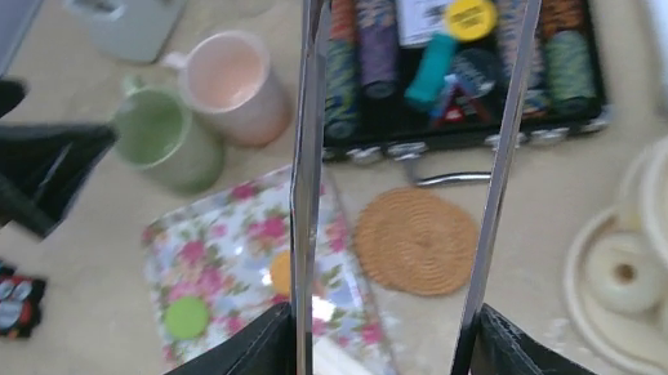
The white donut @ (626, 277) never gets reached by a sideways scan starting at the image centre if the scan goes which way, right or left?
A. left
B. right
A.
To slide the floral tray @ (210, 250) to the horizontal centre of the photo, which way should it move, right or left?
A. left
B. right
B.
